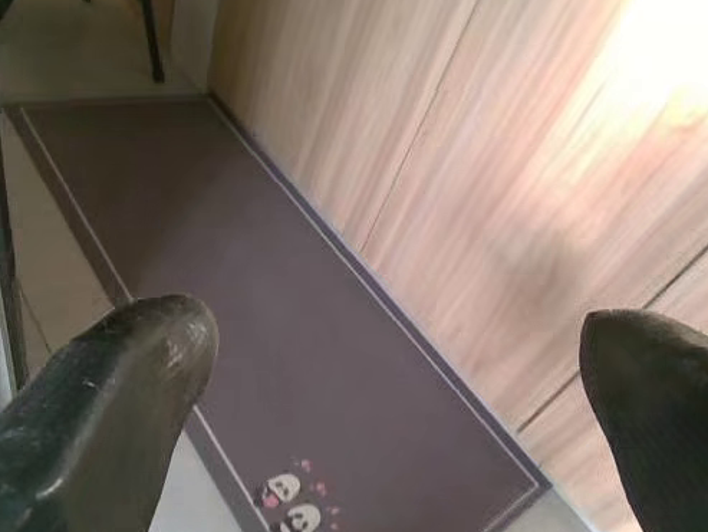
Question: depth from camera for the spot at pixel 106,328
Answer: roughly 73 millimetres

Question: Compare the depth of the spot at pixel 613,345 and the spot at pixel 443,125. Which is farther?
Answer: the spot at pixel 443,125

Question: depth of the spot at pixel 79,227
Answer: roughly 1036 millimetres

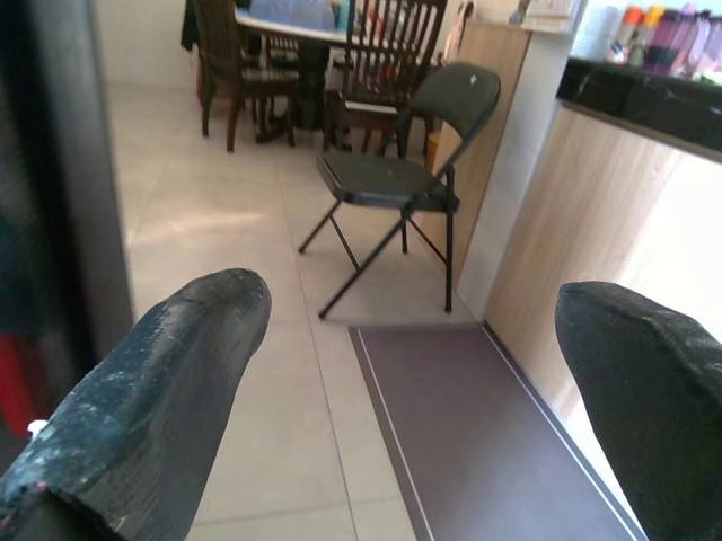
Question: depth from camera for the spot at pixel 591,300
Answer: roughly 87 millimetres

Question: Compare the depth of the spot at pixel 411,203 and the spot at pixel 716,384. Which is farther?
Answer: the spot at pixel 411,203

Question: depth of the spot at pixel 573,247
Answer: roughly 1131 millimetres

